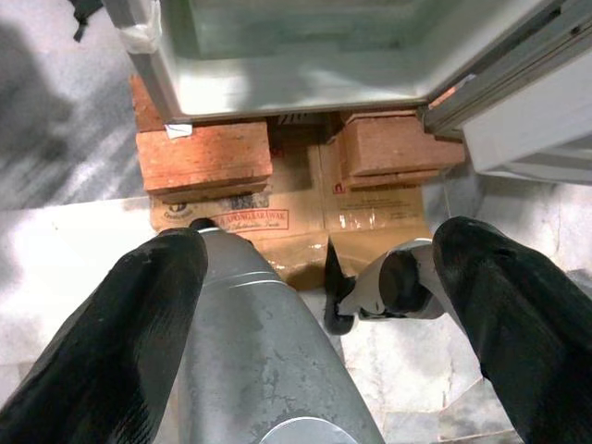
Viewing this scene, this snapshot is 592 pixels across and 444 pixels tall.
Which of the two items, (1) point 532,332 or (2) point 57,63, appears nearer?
(1) point 532,332

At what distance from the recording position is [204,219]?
0.734 metres

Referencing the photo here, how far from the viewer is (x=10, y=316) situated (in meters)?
0.659

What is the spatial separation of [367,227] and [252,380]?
26.70 inches

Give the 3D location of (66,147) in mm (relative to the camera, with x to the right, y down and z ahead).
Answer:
(-432, -138, 692)

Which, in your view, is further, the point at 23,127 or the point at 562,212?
the point at 562,212

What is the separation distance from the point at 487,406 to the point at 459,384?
0.087m

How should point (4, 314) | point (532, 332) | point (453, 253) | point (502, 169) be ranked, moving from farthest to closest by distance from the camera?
point (4, 314) > point (502, 169) > point (453, 253) > point (532, 332)

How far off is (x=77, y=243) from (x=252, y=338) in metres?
0.648

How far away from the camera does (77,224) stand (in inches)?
27.17

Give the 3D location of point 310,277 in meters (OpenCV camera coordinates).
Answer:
(0.025, 0.116, 0.774)

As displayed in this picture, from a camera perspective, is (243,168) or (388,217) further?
(388,217)

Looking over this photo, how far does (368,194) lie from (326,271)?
18.9cm

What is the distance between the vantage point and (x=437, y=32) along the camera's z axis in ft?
1.772

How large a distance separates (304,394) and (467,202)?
2.722 feet

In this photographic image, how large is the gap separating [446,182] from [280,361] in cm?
79.7

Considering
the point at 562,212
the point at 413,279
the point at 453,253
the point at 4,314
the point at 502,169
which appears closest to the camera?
the point at 453,253

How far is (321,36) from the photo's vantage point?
53.6 centimetres

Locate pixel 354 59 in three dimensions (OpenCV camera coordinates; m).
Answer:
(0.087, -0.250, 0.575)

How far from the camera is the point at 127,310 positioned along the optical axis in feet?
0.201

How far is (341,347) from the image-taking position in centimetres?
77.7

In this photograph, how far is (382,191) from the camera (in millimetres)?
817

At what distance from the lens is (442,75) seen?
1.813 feet
